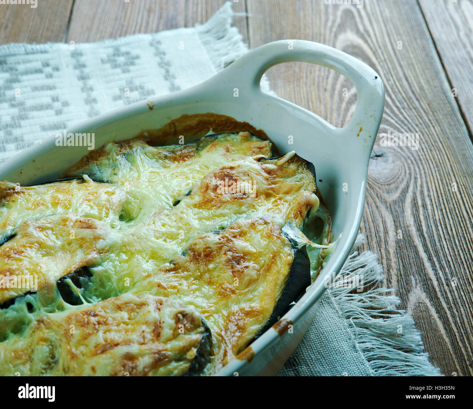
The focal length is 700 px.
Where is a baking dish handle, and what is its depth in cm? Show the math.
Location: (328, 59)
Endpoints: (250, 51), (383, 107)
Apparent size = √((383 - 250)² + (107 - 51)²) = 144 px
Actual size ≈ 8.5 cm
Distance = focal length × actual size / apparent size = 700 × 8.5 / 144 = 41.3 cm
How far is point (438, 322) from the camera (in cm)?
41.2
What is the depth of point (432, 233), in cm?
46.0
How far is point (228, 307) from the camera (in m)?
0.344
